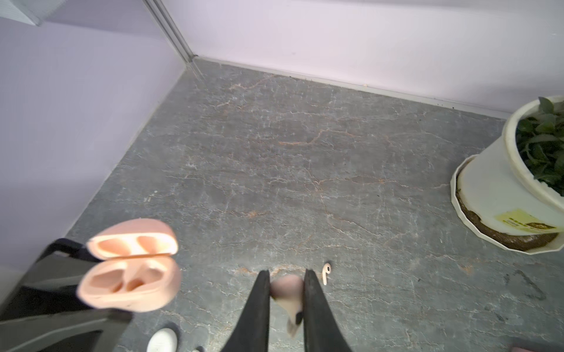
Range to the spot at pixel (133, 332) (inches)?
14.3 in
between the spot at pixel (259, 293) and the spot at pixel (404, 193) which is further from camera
the spot at pixel (404, 193)
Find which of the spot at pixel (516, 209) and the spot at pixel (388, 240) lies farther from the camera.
the spot at pixel (388, 240)
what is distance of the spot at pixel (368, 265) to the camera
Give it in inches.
13.6 in
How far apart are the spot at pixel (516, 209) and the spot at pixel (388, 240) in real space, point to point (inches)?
6.6 in
